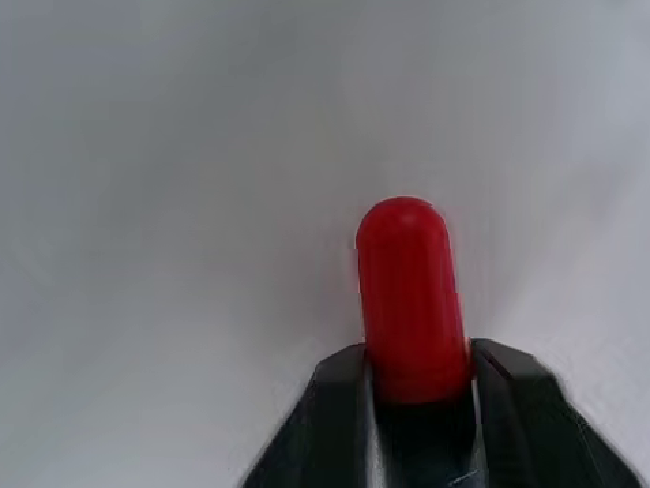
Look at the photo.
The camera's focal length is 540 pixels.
Tell me how far into the scene the red-capped marker sits, measured from the camera.
[A] 6.5 inches [B] 3.4 inches
B

The red-capped marker length?
[A] 1.3 inches [B] 2.4 inches
A

How much jaw opening does the red-capped marker require? Report lengths in inches.
0.6 inches

